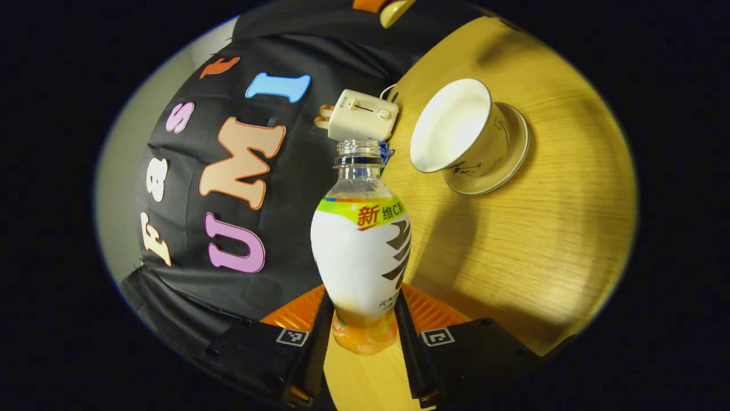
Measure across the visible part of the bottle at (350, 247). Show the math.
Physical size ≈ 5.2 cm
Endpoints: (312, 247), (410, 247)
Size in the image = 410 - 312 = 98 px
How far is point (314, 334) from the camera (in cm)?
6.7
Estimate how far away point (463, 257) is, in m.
0.11
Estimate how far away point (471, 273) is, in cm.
10.1
